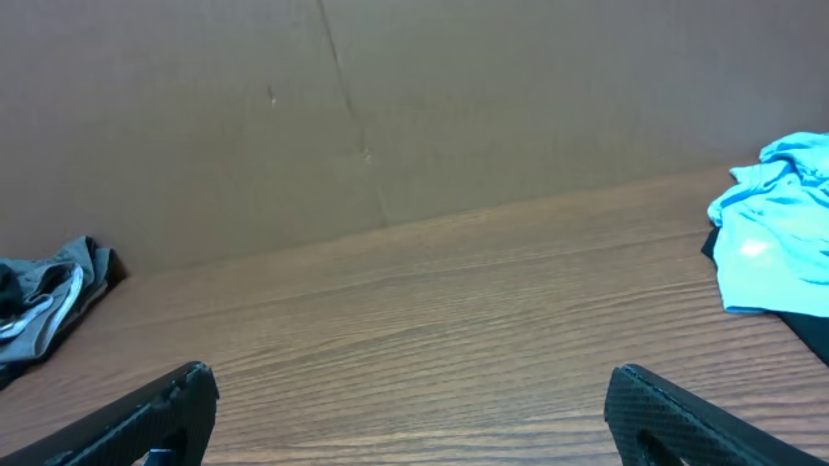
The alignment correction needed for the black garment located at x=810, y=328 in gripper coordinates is 29 cm right and 12 cm down.
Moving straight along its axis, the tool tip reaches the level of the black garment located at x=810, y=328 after 18 cm.
